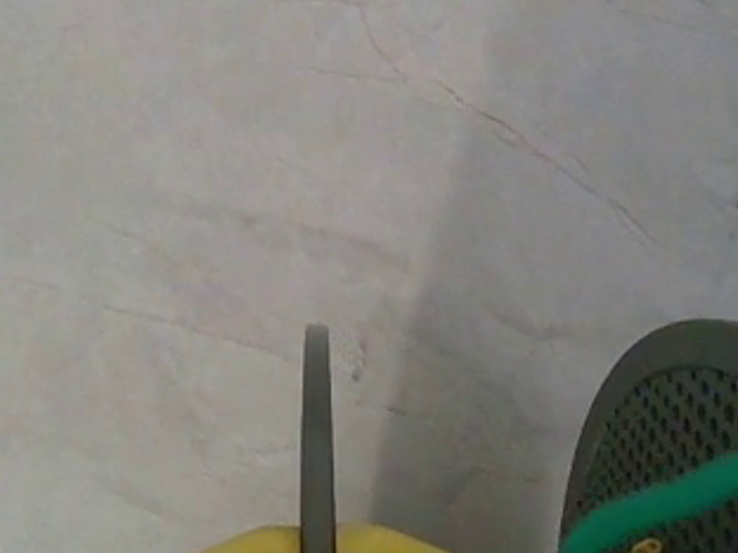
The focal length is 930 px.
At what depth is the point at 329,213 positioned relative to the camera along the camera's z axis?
26.1cm

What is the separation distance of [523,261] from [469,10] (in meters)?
0.07

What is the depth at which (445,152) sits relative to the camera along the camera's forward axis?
26.1 cm

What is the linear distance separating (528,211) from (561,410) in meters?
0.06

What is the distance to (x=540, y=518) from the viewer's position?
25.4cm

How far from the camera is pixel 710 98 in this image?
0.26m

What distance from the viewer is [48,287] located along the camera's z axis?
263 mm

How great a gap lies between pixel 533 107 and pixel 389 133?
1.61 inches

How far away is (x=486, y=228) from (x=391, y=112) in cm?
4.2

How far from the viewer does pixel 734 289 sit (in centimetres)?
25.6

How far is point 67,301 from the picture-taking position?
0.26 metres

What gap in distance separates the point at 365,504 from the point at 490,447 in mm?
37

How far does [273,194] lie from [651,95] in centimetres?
10.9

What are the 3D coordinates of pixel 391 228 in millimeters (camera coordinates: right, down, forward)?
(6, -14, 260)

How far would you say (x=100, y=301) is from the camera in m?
0.26

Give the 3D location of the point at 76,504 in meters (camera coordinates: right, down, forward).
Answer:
(-0.082, 0.064, 0.259)

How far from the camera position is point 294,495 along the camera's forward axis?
257 mm

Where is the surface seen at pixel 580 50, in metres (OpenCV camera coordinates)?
(0.059, -0.063, 0.261)
